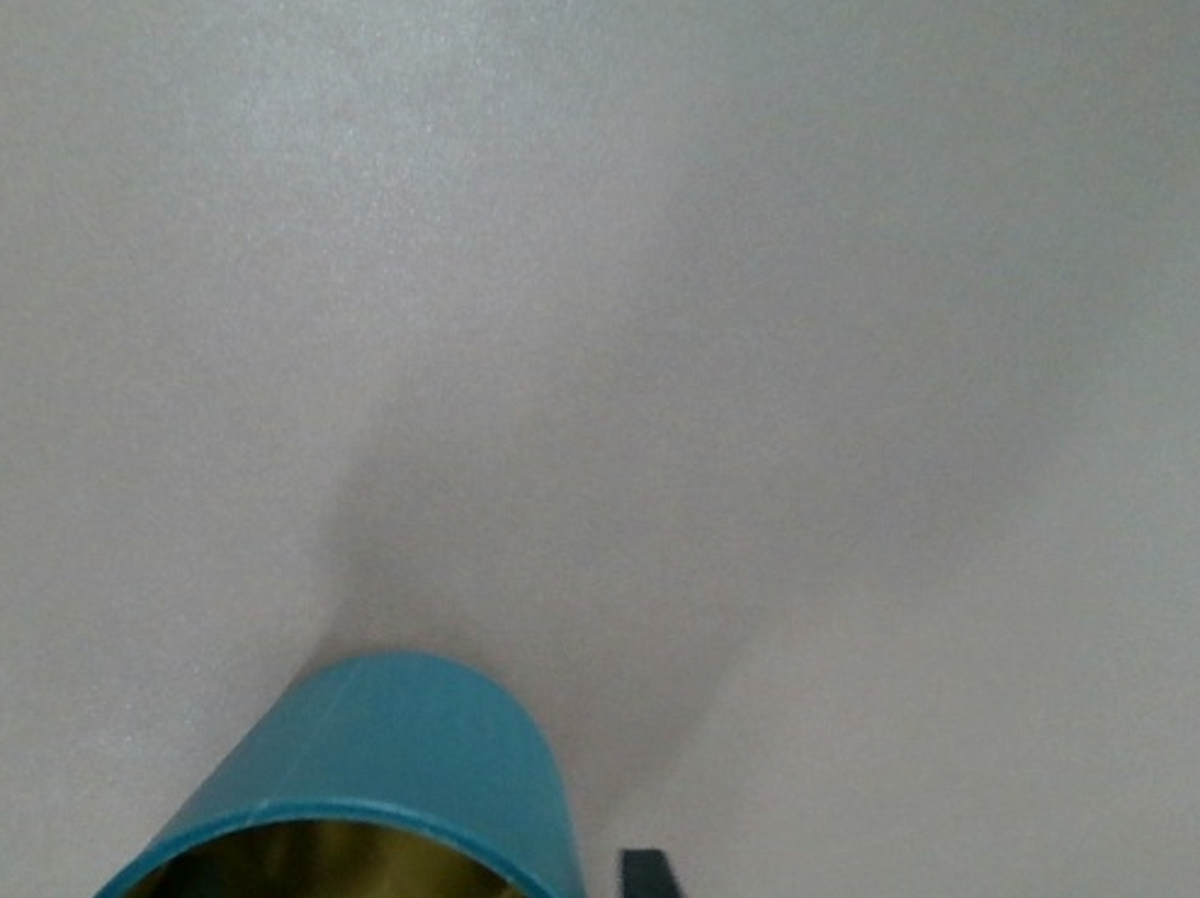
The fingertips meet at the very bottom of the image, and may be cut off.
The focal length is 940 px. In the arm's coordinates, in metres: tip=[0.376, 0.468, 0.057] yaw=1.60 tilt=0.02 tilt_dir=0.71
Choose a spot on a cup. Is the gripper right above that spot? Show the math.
Cup: at (404, 770)
Where the gripper would land: (430, 764)
Error right in the picture ~ -0.001 m
Error up in the picture ~ 0.026 m
Picture right, in the arm's axes = (cos(yaw), sin(yaw)) = (cos(1.60), sin(1.60)) = (-0.029, 1.000)
Picture up, in the arm's axes = (-sin(yaw), cos(yaw)) = (-1.000, -0.029)
Move = error right * picture right + error up * picture up = -0.001 * (-0.029, 1.000) + 0.026 * (-1.000, -0.029) = (-0.026, -0.002) m
Target = tip + move = (0.376, 0.468) + (-0.026, -0.002) = (0.350, 0.466) m
Length of the move = sqrt((-0.026)**2 + (-0.002)**2) = 0.026 m
Lined up (within 0.02 m)? 0.026 >= 0.02, so no
